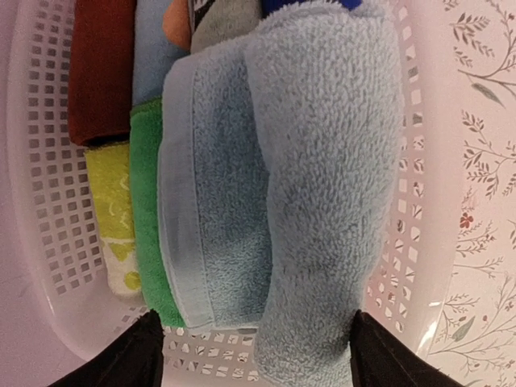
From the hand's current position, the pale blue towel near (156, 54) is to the left.
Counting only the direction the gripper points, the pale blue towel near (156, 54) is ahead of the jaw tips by 0.115 metres.
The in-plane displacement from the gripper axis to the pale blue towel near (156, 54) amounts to 0.065 metres to the left and 0.099 metres up.
